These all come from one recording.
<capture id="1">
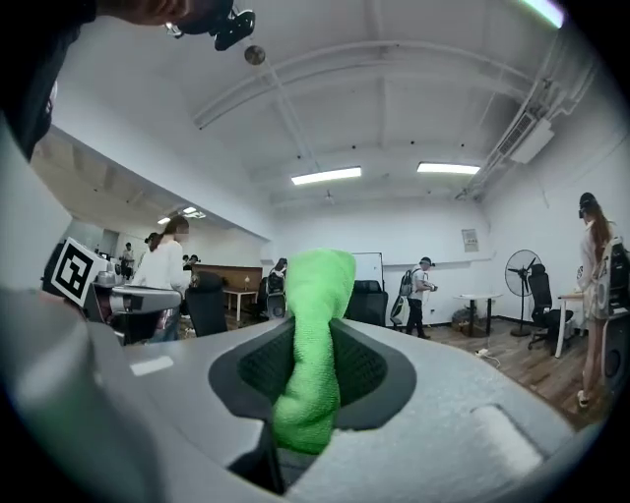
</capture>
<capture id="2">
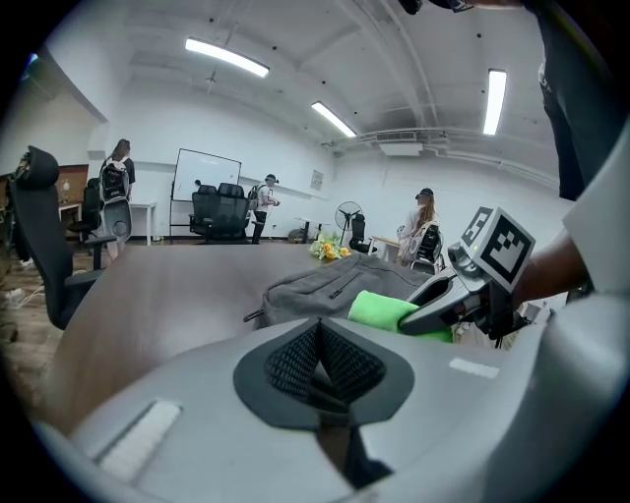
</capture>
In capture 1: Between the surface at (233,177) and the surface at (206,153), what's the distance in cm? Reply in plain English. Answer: Somewhere around 68 cm.
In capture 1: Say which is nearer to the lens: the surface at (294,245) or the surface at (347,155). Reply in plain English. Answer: The surface at (347,155).
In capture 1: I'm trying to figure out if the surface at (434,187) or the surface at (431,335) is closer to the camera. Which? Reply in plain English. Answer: It looks like the surface at (431,335) is nearer.
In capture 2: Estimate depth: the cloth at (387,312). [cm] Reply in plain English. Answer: It's about 18 cm away.
